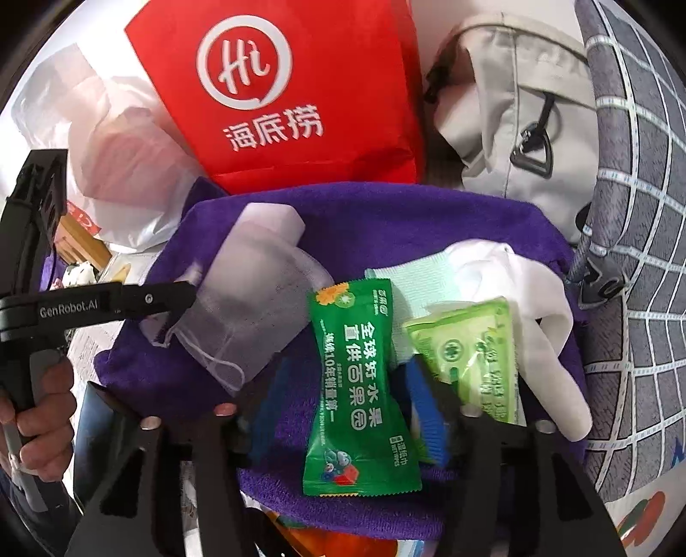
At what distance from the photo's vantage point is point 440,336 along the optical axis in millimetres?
106

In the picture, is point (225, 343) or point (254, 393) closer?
point (254, 393)

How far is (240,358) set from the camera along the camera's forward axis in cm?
15.9

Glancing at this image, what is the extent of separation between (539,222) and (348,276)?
144 millimetres

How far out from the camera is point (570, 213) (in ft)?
0.455

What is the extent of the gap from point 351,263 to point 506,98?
0.173 m

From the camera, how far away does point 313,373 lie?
155 millimetres

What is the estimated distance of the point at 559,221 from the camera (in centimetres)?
14.6

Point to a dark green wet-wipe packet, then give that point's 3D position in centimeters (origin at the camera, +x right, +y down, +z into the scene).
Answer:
(355, 385), at (0.4, 4.7, 12.6)

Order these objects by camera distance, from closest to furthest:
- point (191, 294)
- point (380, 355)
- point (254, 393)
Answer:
point (254, 393), point (380, 355), point (191, 294)

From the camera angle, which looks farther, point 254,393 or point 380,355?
point 380,355

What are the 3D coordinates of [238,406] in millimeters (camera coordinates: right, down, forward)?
(-35, 37, 74)

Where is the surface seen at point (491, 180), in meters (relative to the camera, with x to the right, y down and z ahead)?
(0.109, -0.085, 0.168)

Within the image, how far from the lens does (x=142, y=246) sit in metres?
0.260

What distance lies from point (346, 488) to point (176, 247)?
9.85 inches

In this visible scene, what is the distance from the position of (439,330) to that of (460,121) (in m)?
0.163

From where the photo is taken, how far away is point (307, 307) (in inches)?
6.79

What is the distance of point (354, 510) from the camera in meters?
0.086

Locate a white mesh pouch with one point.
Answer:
(257, 295)
